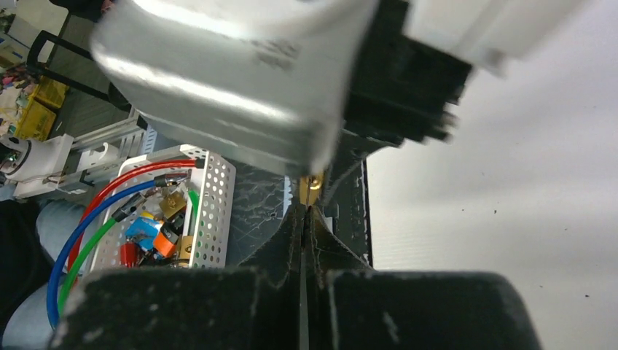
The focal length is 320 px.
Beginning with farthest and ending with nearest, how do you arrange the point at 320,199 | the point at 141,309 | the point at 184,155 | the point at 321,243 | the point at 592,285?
the point at 184,155
the point at 592,285
the point at 320,199
the point at 321,243
the point at 141,309

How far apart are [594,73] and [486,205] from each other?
0.662 feet

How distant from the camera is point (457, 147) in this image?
1.336 ft

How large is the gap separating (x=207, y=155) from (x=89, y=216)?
0.229 meters

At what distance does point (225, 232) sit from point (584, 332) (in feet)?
1.454

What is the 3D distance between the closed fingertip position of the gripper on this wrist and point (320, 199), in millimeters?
49

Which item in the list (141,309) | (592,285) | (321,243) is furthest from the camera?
(592,285)

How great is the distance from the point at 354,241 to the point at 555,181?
23.9cm

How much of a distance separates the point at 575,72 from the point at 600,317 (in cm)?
27.6

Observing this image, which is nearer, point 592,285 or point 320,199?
point 320,199

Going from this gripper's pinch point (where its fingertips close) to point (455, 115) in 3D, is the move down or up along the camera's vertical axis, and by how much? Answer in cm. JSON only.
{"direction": "up", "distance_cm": 9.9}

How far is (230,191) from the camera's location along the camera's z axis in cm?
52.8

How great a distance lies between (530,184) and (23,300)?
0.991 metres

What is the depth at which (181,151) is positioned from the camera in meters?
0.513

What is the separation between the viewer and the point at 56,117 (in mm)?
2914

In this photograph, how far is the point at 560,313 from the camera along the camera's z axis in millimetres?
304

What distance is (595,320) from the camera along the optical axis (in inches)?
11.51

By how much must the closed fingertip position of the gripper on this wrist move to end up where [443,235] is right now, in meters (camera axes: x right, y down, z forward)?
(0.164, 0.054, 0.226)

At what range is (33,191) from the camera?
768 mm

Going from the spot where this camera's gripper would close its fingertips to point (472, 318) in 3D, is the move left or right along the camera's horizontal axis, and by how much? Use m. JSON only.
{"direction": "right", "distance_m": 0.018}

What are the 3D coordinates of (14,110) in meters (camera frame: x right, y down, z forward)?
(-2.520, -0.565, 2.688)

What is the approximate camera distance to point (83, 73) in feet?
9.280

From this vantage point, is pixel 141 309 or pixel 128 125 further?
pixel 128 125

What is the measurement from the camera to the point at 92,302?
32 millimetres

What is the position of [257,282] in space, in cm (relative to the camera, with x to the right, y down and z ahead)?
(-0.6, 1.2, 3.7)

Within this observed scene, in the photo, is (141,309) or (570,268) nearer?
(141,309)

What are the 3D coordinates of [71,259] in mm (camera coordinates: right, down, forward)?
(-378, 133, 501)
